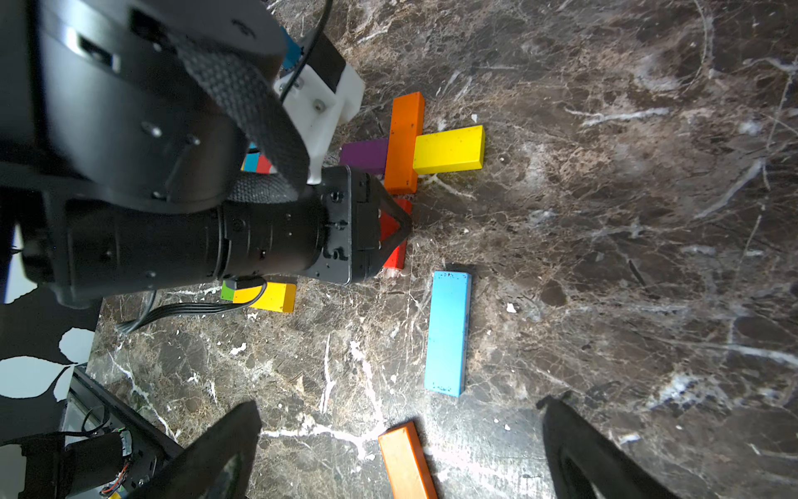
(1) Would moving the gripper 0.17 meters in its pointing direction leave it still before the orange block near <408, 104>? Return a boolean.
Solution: true
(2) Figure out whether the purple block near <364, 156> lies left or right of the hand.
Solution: I'm going with left.
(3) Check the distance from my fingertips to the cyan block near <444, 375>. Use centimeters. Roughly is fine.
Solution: It measures 13 centimeters.
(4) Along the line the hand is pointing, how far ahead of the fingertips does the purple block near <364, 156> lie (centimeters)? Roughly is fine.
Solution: Roughly 23 centimeters ahead of the tips.
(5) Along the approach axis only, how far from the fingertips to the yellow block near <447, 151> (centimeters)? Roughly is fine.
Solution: Estimated 19 centimeters.
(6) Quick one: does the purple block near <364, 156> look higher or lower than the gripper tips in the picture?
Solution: In the picture, the purple block near <364, 156> appears higher than the gripper tips.
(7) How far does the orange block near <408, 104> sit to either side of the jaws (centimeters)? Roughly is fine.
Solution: About 1 centimeter to the right, I think.
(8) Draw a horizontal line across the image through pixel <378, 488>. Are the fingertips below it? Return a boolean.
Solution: False.
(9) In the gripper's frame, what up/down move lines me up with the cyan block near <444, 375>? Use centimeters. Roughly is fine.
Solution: In the gripper's own frame, the vertical correction needed to align with the cyan block near <444, 375> is 8 centimeters down.
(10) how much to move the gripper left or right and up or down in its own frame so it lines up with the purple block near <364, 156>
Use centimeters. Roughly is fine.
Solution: Aligning the claw with the purple block near <364, 156> in the gripper's frame takes 3 centimeters to the left and 5 centimeters up.
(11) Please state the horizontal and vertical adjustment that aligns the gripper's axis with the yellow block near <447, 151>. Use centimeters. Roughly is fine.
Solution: Move 4 centimeters to the right and 6 centimeters up.
